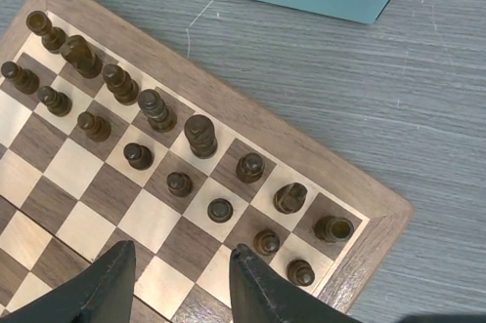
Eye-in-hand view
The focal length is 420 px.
How far do the fingertips need to slide left or right to match up with the board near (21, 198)?
left: 0.107 metres

Let me know the depth of the board.
0.280 metres

